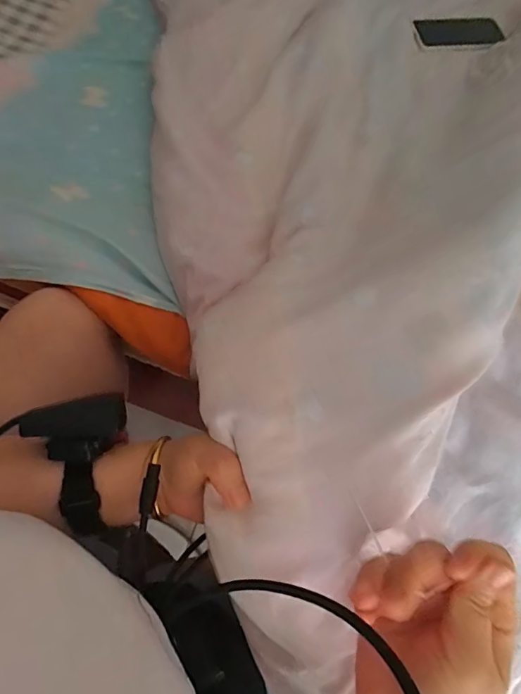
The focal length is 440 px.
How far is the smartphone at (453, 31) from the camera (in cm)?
77.2
